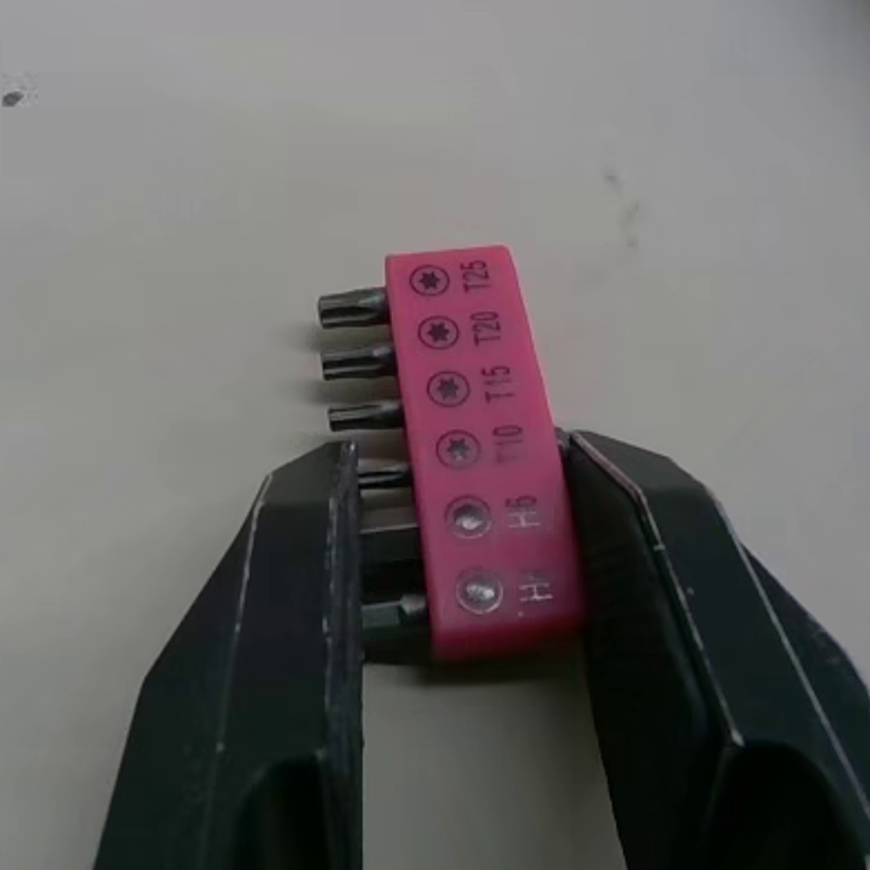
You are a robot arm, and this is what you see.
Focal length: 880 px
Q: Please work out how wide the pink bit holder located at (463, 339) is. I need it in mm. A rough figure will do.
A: Something like 16mm.
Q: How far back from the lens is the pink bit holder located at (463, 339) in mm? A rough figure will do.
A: 101mm from the camera.
